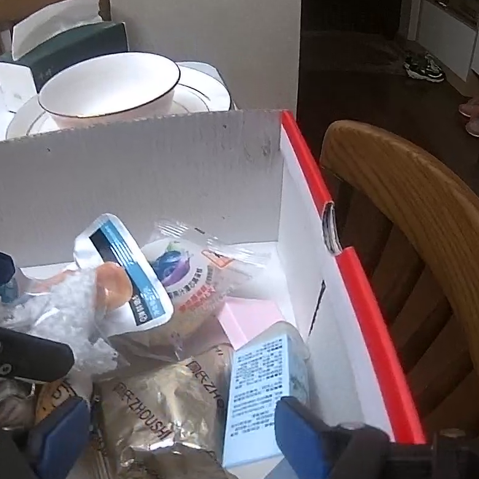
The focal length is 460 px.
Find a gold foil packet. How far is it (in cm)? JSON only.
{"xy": [169, 408], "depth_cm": 20.9}
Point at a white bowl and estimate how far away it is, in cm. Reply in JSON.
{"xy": [108, 89], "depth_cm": 36.8}
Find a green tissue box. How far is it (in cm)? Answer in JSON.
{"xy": [71, 43], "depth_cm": 45.0}
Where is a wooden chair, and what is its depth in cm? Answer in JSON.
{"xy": [470, 261], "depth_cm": 29.7}
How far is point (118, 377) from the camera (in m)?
0.235
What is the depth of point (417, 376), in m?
0.396
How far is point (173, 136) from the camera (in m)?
0.258
